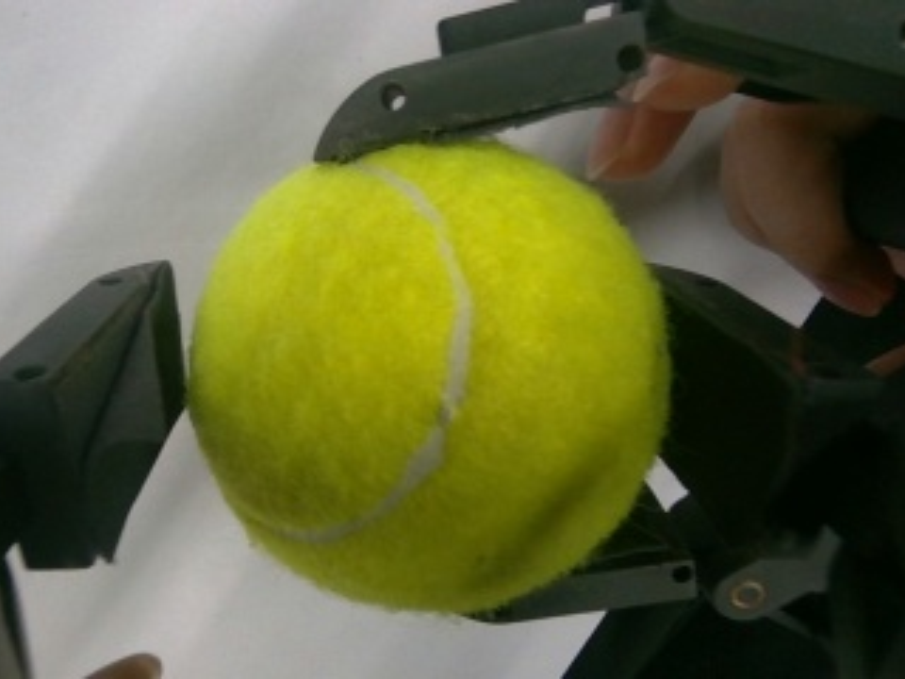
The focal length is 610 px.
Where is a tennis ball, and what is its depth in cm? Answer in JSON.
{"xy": [479, 372], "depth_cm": 7.0}
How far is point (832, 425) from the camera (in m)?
0.07
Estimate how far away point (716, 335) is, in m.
0.08
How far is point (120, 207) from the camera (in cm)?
14.1
